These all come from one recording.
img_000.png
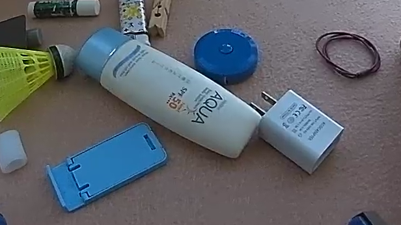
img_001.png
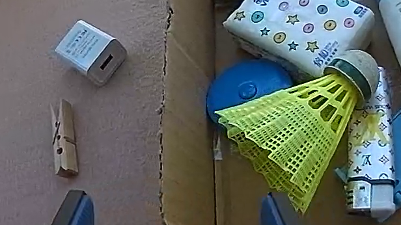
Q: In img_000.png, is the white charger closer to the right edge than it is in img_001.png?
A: yes
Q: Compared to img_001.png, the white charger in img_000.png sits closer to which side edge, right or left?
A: right
